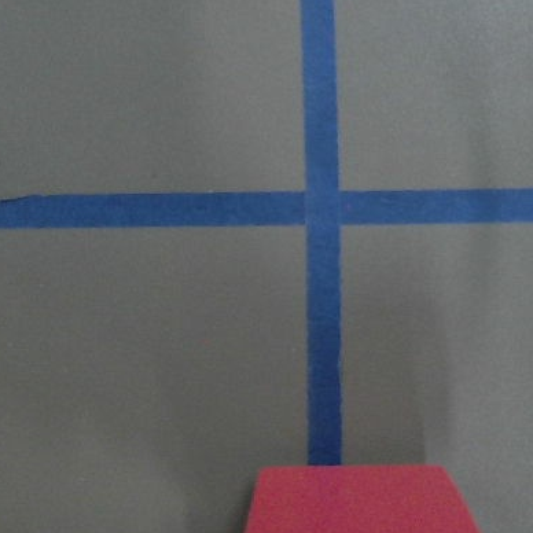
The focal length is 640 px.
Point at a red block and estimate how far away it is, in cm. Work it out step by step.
Location: (344, 511)
Edge pixels: (250, 512), (469, 512)
Size in the image = 469 − 250 = 219 px
Actual size ≈ 5.1 cm
Depth = focal length × actual size ÷ size in the image = 640 × 5.1 ÷ 219 = 14.9 cm
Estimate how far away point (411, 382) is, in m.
0.186
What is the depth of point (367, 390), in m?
0.186
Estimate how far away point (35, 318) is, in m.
0.189
